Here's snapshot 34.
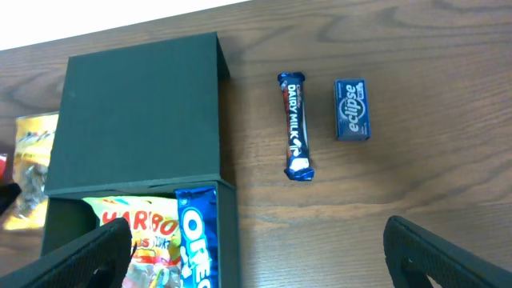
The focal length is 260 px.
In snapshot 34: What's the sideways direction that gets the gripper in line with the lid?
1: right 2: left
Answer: 2
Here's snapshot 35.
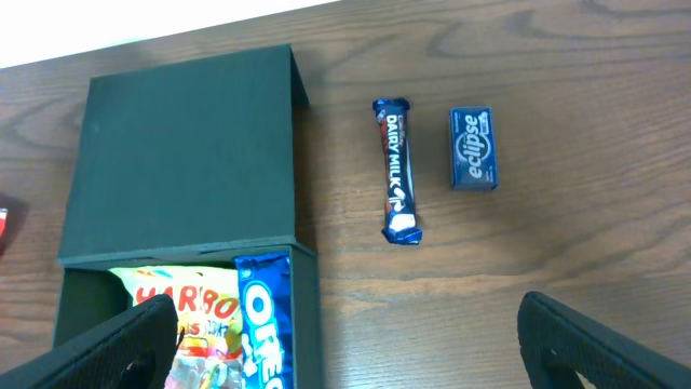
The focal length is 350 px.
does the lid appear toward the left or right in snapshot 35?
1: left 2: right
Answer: 1
